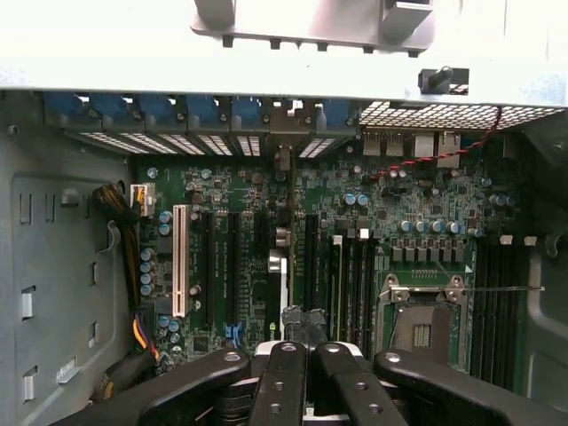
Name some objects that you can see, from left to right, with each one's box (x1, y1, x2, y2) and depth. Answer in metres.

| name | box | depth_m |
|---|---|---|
| black cable bundle | [92, 184, 140, 312] | 0.206 |
| green motherboard | [137, 133, 528, 374] | 0.287 |

